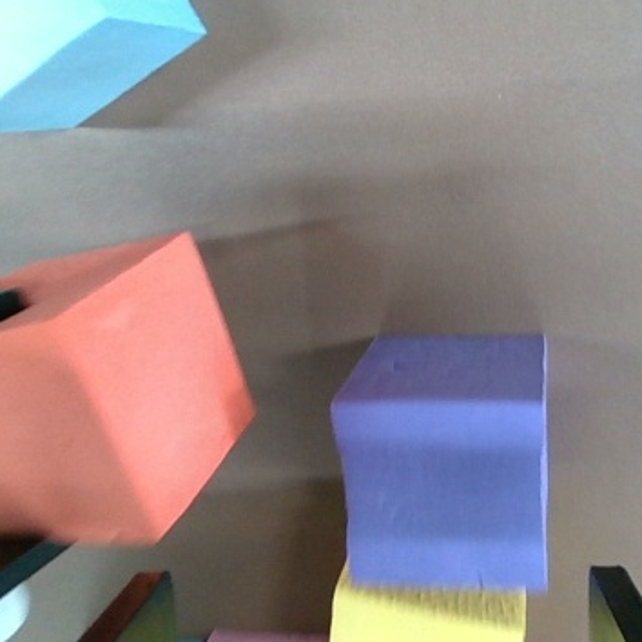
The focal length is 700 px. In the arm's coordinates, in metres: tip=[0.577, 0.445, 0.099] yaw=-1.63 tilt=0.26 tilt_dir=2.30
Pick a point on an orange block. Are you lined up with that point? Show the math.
Orange block: pixel (71, 387)
Where the gripper would land: (408, 511)
Offset right in the picture ~ -0.082 m
Offset up in the picture ~ 0.039 m
Picture right, in the arm's axes = (cos(yaw), sin(yaw)) = (cos(-1.63), sin(-1.63)) = (-0.059, -0.998)
Picture up, in the arm's axes = (-sin(yaw), cos(yaw)) = (0.998, -0.059)
Move = offset right * picture right + offset up * picture up = -0.082 * (-0.059, -0.998) + 0.039 * (0.998, -0.059) = (0.044, 0.080) m
Target = tip + move = (0.577, 0.445) + (0.044, 0.080) = (0.621, 0.525) m
Length of the move = sqrt(0.044**2 + 0.080**2) = 0.091 m
Lined up (within 0.02 m)? 0.091 >= 0.02, so no
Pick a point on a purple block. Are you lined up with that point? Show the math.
Purple block: pixel (443, 459)
Where the gripper would land: (408, 511)
Offset right in the picture ~ 0.009 m
Offset up in the picture ~ 0.017 m
Picture right, in the arm's axes = (cos(yaw), sin(yaw)) = (cos(-1.63), sin(-1.63)) = (-0.059, -0.998)
Picture up, in the arm's axes = (-sin(yaw), cos(yaw)) = (0.998, -0.059)
Move = offset right * picture right + offset up * picture up = 0.009 * (-0.059, -0.998) + 0.017 * (0.998, -0.059) = (0.016, -0.010) m
Target = tip + move = (0.577, 0.445) + (0.016, -0.010) = (0.593, 0.435) m
Length of the move = sqrt(0.016**2 + (-0.010)**2) = 0.019 m
Lined up (within 0.02 m)? 0.019 < 0.02, so yes
